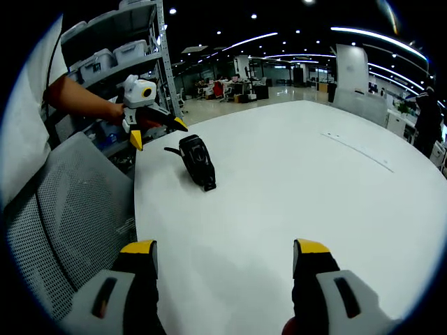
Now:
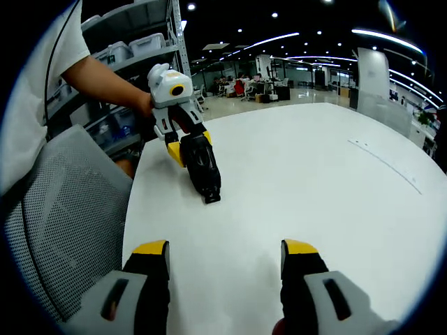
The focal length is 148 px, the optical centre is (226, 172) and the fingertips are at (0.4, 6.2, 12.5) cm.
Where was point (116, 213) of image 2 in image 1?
[123, 210]
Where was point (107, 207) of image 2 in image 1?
[115, 206]
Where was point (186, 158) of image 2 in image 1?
[185, 155]
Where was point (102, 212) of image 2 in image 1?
[110, 210]
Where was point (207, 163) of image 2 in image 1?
[203, 159]
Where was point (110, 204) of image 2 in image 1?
[117, 202]
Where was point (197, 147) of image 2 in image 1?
[195, 147]
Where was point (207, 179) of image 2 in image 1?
[204, 171]
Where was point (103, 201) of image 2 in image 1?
[109, 200]
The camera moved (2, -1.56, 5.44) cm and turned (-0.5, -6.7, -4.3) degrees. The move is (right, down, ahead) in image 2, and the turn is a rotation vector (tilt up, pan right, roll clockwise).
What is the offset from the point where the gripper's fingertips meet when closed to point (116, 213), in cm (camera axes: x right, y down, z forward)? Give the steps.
In image 1: (123, 210)
Lens distortion: too large to triangulate
Estimated depth ≈ 21.7 cm
Right of the camera ≈ -21.0 cm
Down from the camera ≈ 7.8 cm
Offset = (right, down, depth) − fingertips = (-21.0, 7.8, 21.7) − (0.4, 6.2, 12.5) = (-21.4, 1.6, 9.2) cm
Between the fingers? no
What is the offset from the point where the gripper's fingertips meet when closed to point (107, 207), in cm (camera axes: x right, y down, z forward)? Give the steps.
In image 1: (115, 206)
Lens distortion: too large to triangulate
Estimated depth ≈ 20.2 cm
Right of the camera ≈ -21.9 cm
Down from the camera ≈ 6.5 cm
Offset = (right, down, depth) − fingertips = (-21.9, 6.5, 20.2) − (0.4, 6.2, 12.5) = (-22.3, 0.3, 7.7) cm
Between the fingers? no
